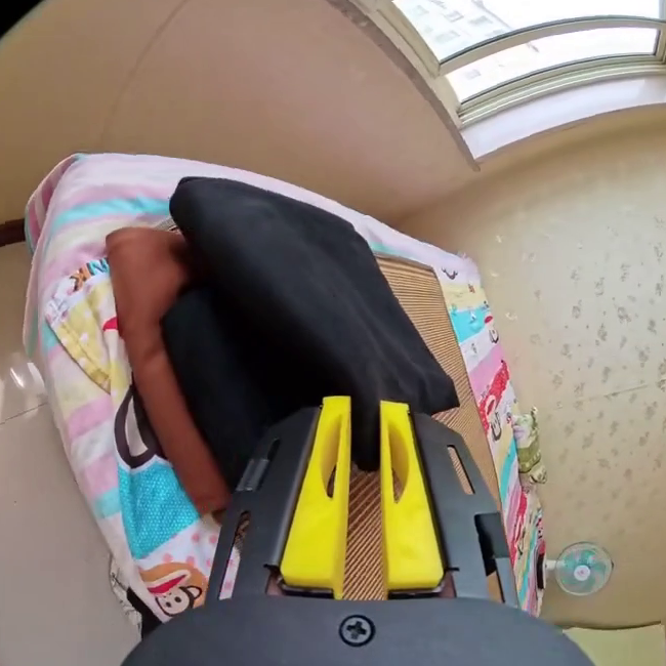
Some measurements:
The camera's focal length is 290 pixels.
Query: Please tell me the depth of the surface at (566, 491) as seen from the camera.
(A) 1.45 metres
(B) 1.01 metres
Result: (A)
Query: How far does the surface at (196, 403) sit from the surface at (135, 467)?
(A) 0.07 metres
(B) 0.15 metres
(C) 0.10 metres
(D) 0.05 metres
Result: (C)
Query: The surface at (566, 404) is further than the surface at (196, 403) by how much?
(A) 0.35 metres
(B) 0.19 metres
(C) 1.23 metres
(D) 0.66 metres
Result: (C)
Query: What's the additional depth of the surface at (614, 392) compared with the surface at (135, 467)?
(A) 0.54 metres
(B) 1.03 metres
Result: (B)
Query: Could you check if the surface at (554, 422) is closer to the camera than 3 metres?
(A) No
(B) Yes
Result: (B)
